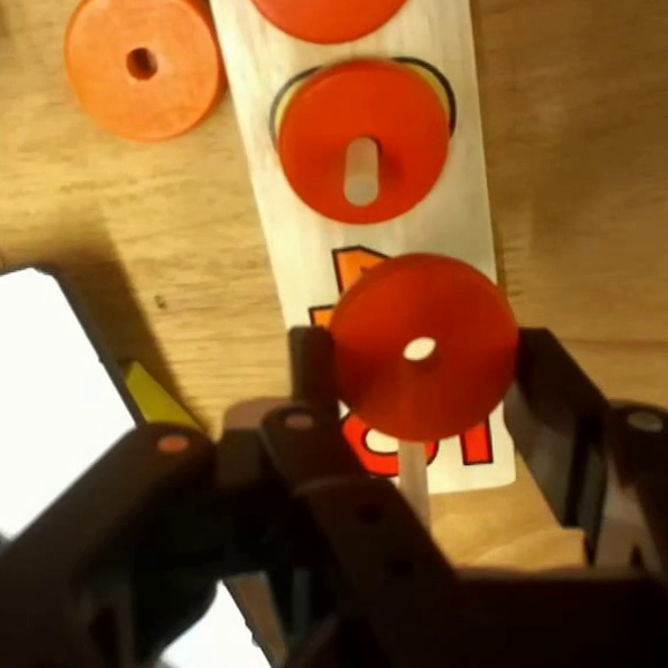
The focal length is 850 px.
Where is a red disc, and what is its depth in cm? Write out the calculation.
Location: (422, 302)
Opposite edges: (414, 254), (437, 440)
Size in the image = sqrt((437 - 414)**2 + (440 - 254)**2) = 187 px
Actual size ~ 3.5 cm
Distance from the camera = focal length * actual size / size in the image = 850 * 3.5 / 187 = 15.9 cm
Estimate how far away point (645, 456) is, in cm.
11.7
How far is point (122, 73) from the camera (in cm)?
19.1
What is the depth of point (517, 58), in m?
0.192
